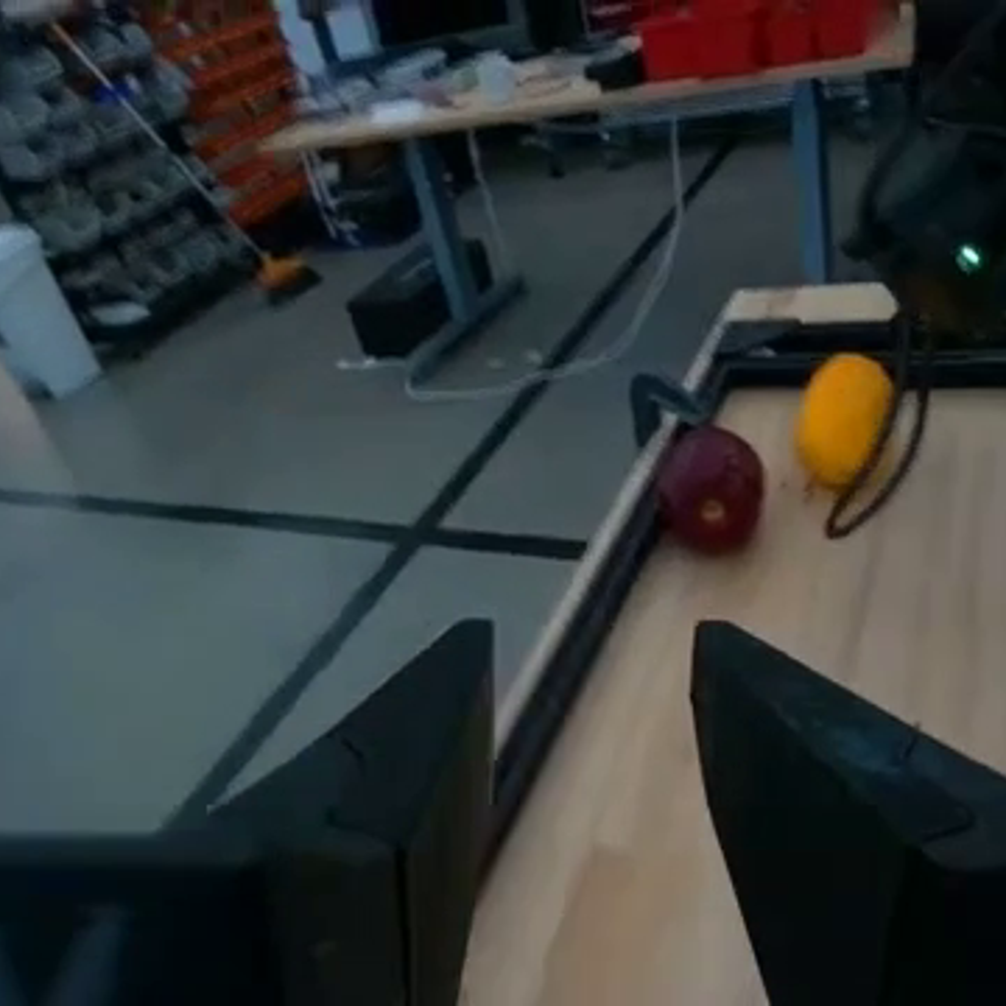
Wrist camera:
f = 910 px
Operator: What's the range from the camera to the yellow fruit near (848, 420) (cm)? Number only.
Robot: 56.5
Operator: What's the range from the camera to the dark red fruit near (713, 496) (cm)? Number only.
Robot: 52.8
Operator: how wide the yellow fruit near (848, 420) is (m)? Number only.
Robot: 0.051
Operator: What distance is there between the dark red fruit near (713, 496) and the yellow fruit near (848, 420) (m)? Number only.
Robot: 0.110
